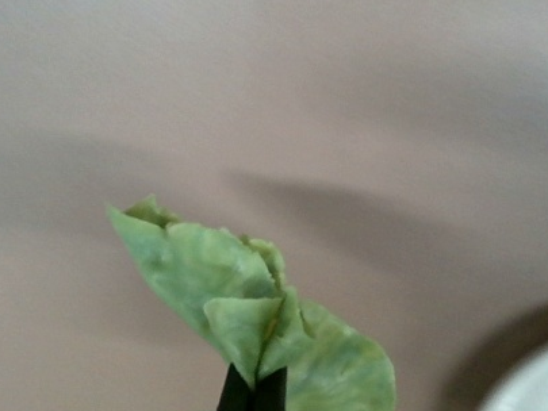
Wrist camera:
Of the spot at (x=368, y=264) and the leaf at pixel (x=260, y=307), which lies nearer to the camera? Use a full sentence.
=> Of the spot at (x=368, y=264) and the leaf at pixel (x=260, y=307), the shallower in depth is the leaf at pixel (x=260, y=307).
Tell me how far into the scene the spot at (x=391, y=103) sits, measured from the camera. Report lengths in m. Use a full sentence.
=> Looking through the camera, the spot at (x=391, y=103) is about 0.255 meters away.
What's the range from the camera to the spot at (x=50, y=384) (m)? Use a full sentence.
=> In this image, the depth of the spot at (x=50, y=384) is roughly 0.328 meters.
What distance separates the spot at (x=91, y=133) from the camera (m)? Use a full sentence.
=> The spot at (x=91, y=133) lies at roughly 0.271 meters from the camera.
What's the distance from my viewpoint to the spot at (x=528, y=206) (m)? Use a full sentence.
=> The range from the camera to the spot at (x=528, y=206) is 0.266 meters.
How do the spot at (x=241, y=312) and the spot at (x=449, y=203) compare, which is closer to the camera? Use a full sentence.
=> Between the spot at (x=241, y=312) and the spot at (x=449, y=203), the one closer to the camera is the spot at (x=241, y=312).
